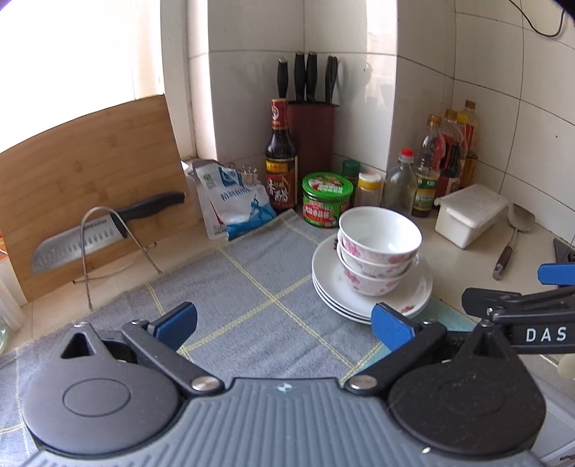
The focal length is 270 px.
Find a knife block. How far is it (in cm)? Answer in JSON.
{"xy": [310, 122], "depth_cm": 53.0}
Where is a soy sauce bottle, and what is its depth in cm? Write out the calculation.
Location: (280, 151)
Endpoints: (265, 155), (296, 154)
Size in pixels = sqrt((296 - 265)^2 + (155 - 154)^2) = 31 px
Physical size: about 6.4 cm
Depth = focal length * physical size / size in pixels = 270 * 6.4 / 31 = 55.7 cm
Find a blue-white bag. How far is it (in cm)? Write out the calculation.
Location: (240, 205)
Endpoints: (223, 167), (254, 228)
Size in pixels = sqrt((254 - 223)^2 + (228 - 167)^2) = 68 px
Physical size: about 13.5 cm
Depth = focal length * physical size / size in pixels = 270 * 13.5 / 68 = 53.6 cm
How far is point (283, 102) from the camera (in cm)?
46.7
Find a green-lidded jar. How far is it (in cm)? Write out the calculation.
Location: (328, 192)
Endpoints: (303, 200), (349, 200)
Size in pixels = 349 - 303 = 46 px
Physical size: about 9.5 cm
Depth = focal length * physical size / size in pixels = 270 * 9.5 / 46 = 55.8 cm
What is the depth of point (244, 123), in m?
0.553
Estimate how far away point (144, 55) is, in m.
0.449
